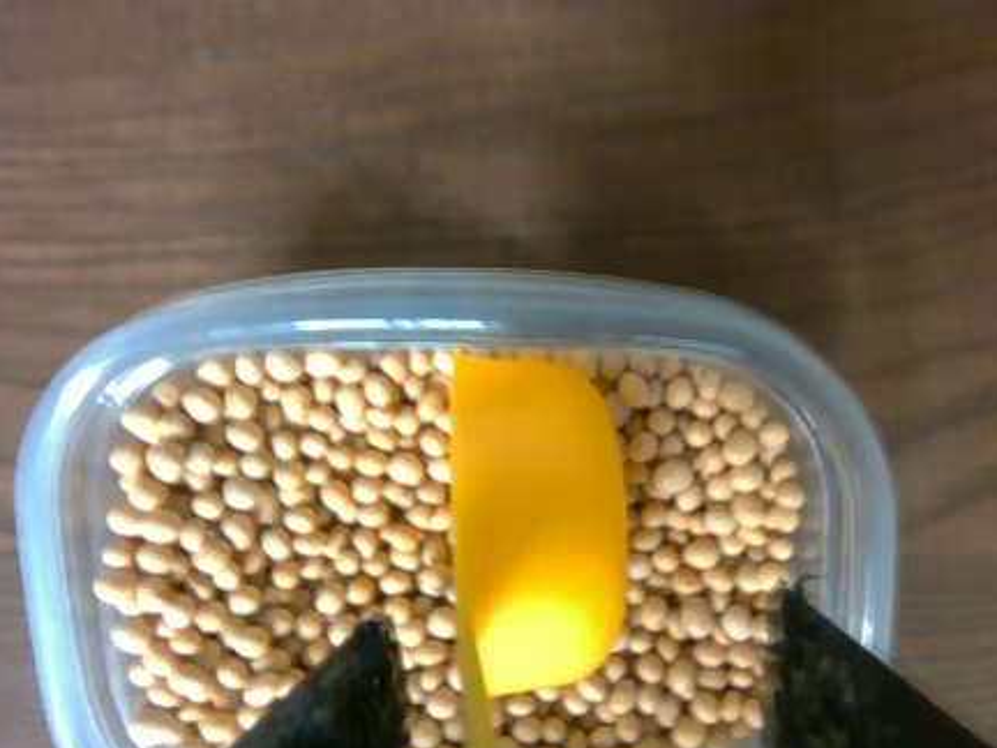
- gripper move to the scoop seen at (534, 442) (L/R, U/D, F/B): Left by 0.005 meters, up by 0.009 meters and forward by 0.051 meters.
